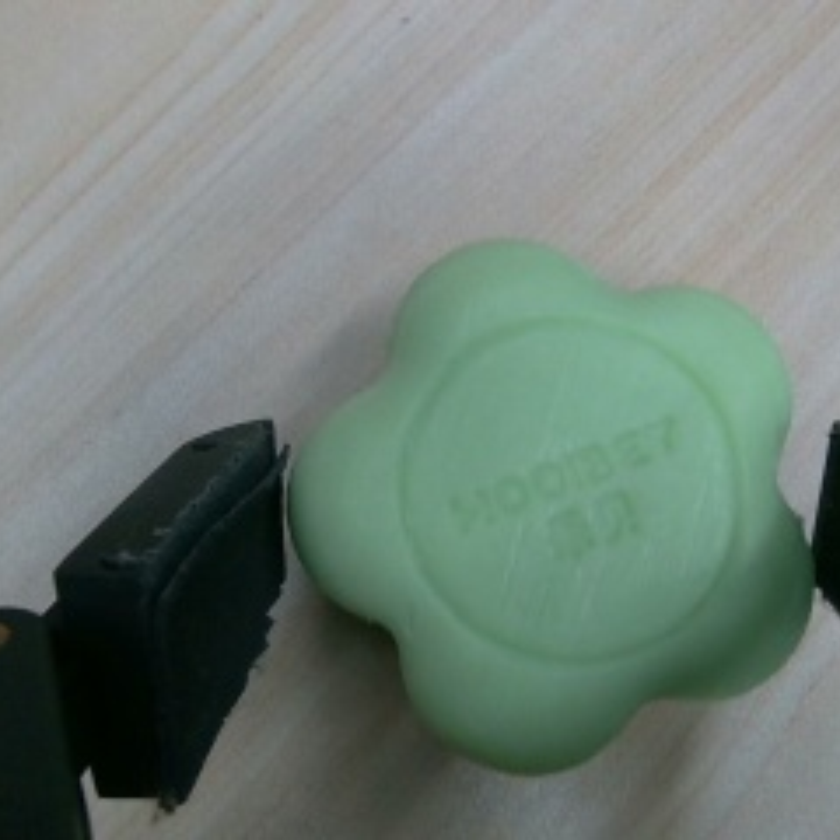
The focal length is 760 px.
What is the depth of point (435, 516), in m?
0.084
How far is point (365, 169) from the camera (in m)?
0.128
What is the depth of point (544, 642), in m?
0.083
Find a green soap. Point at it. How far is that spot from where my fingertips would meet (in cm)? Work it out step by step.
Where the fingertips would meet: pixel (548, 470), depth ≈ 11.4 cm
Green soap: pixel (540, 516), depth ≈ 8.4 cm
Forward = object depth - fingertip depth = 8.4 - 11.4 = -3.0 cm
Right of the fingertips ≈ -0.3 cm
Down from the fingertips ≈ 0.3 cm
Distance = √(forward² + right² + down²) = √((-3.0)² + (-0.3)² + 0.3²) = 3.0 cm
